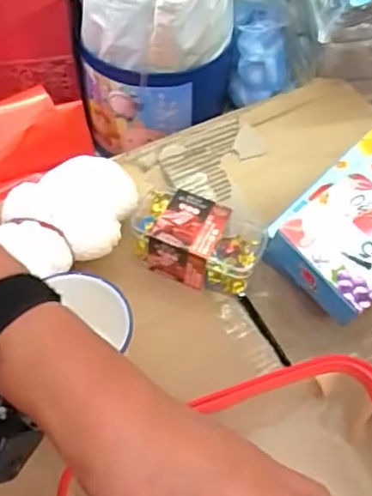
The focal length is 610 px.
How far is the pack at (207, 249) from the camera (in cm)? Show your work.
Opposite edges: (136, 217), (254, 268)
Actual size ≈ 11.9 cm
Size in the image = √((254 − 136)² + (268 − 217)²) = 129 px
Depth = focal length × actual size / size in the image = 610 × 11.9 / 129 = 56.3 cm
